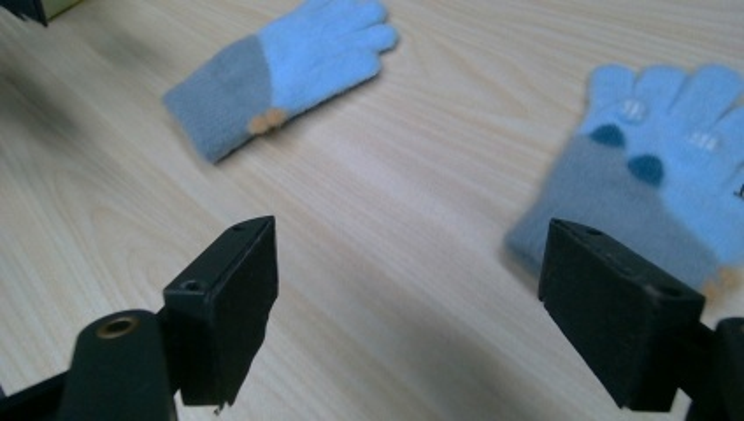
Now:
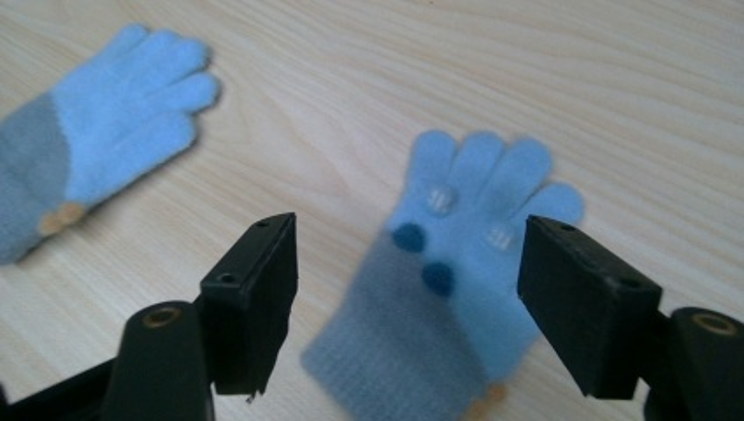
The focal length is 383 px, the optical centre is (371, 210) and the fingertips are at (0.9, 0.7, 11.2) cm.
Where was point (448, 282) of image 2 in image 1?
[658, 174]
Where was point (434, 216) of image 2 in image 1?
[628, 123]
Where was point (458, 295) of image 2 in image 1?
[669, 188]
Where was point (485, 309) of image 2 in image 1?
[702, 200]
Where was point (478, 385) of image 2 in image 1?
[708, 264]
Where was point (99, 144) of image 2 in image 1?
[297, 70]
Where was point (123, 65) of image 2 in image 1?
[316, 17]
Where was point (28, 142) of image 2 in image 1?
[239, 67]
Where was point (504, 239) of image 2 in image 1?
[709, 141]
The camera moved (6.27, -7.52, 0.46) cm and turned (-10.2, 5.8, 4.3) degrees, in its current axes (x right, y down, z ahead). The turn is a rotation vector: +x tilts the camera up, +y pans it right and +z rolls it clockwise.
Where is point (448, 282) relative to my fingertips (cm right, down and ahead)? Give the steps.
Same point in image 1: (658, 174)
Lens distortion: small
Without the rotation = (658, 174) rotated by (10.2, -5.8, -4.3) degrees = (605, 88)
Disparity in y = 88 - 282 = -194 px
Pixels from centre = 88 - 210 = -122 px
Depth = (focal length · move down - pixels from centre · move ahead) / disparity = (383 · (-7.52) - (-122) · 0.46) / (-194) = (-2880.16 - (-56.12)) / (-194) = -2824.04 / (-194) = 14.6 cm
Right of the camera = (x - centre x) · depth / focal length = (448 - 371) · 14.6 / 383 = 2.9 cm
Down from the camera = (y - centre y) · depth / focal length = (282 - 210) · 14.6 / 383 = 2.7 cm
From the fingertips = (right, down, depth) - fingertips = (2.9, 2.7, 14.6) - (0.9, 0.7, 11.2) = (2.0, 2.0, 3.4) cm
Between the fingers? no
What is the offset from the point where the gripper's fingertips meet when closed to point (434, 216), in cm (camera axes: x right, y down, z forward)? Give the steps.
Same point in image 1: (628, 123)
Lens distortion: small
Without the rotation = (628, 123) rotated by (10.2, -5.8, -4.3) degrees = (579, 37)
Disparity in y = 37 - 216 = -179 px
Pixels from centre = 37 - 210 = -173 px
Depth = (focal length · move down - pixels from centre · move ahead) / disparity = (383 · (-7.52) - (-173) · 0.46) / (-179) = (-2880.16 - (-79.58)) / (-179) = -2800.58 / (-179) = 15.6 cm
Right of the camera = (x - centre x) · depth / focal length = (434 - 371) · 15.6 / 383 = 2.6 cm
Down from the camera = (y - centre y) · depth / focal length = (216 - 210) · 15.6 / 383 = 0.2 cm
From the fingertips = (right, down, depth) - fingertips = (2.6, 0.2, 15.6) - (0.9, 0.7, 11.2) = (1.7, -0.5, 4.4) cm
Between the fingers? no
